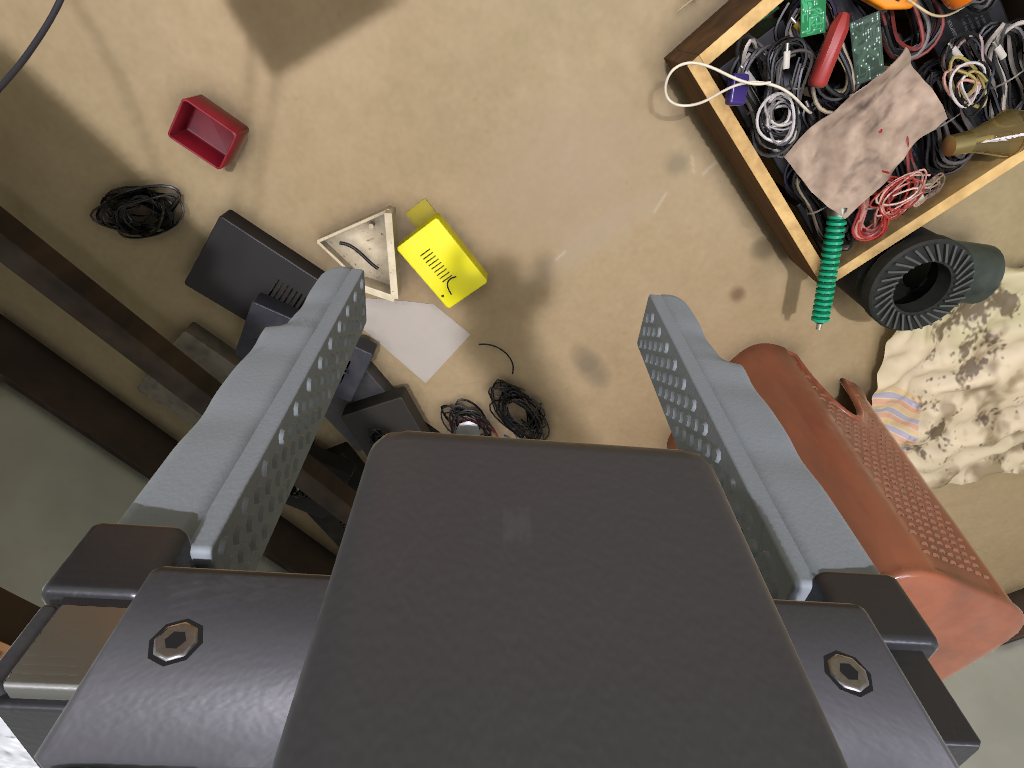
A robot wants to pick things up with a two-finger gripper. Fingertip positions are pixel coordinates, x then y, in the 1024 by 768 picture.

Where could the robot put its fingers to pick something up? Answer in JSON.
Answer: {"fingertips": [[127, 179], [153, 239]]}

